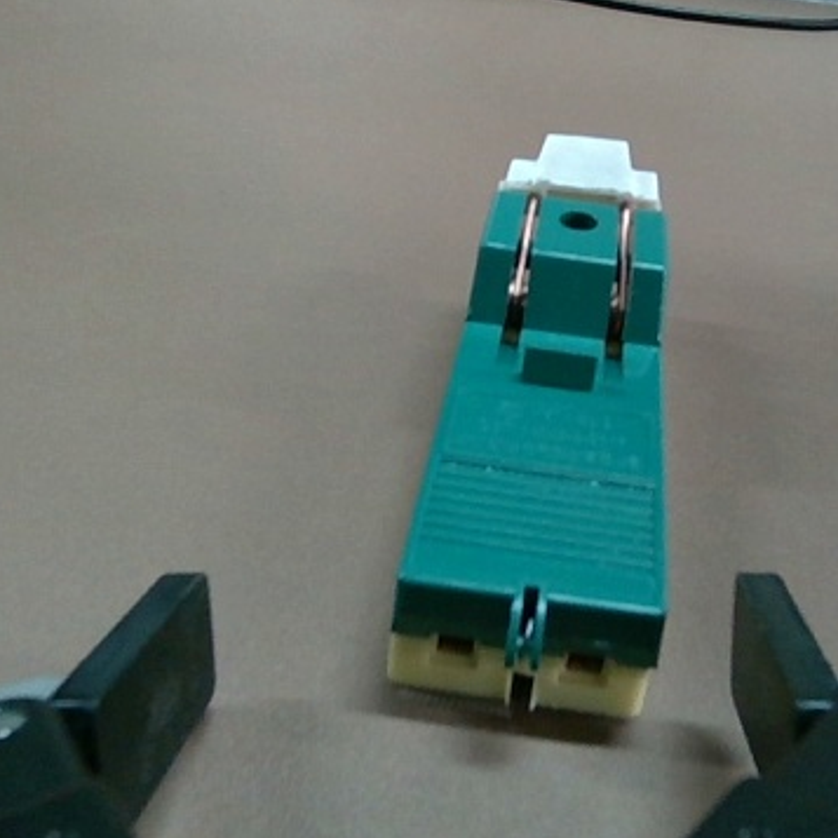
Input: Find the load switch and give the pixel.
Output: <543, 472>
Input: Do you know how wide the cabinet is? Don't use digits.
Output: Not in the image.
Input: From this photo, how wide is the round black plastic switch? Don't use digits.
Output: Not in this picture.
